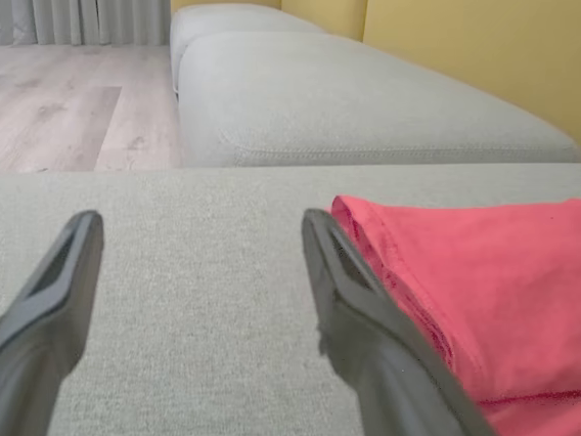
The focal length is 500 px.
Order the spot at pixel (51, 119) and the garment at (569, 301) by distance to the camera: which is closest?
garment at (569, 301)
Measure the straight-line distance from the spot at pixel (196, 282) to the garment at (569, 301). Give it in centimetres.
19.1
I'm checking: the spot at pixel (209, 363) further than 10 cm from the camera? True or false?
True.
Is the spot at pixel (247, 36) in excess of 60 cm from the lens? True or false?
True.
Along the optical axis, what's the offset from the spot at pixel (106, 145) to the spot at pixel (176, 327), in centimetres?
-130.0
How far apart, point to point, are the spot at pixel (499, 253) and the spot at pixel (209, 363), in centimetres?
16.0
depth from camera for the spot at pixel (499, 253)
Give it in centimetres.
28.1
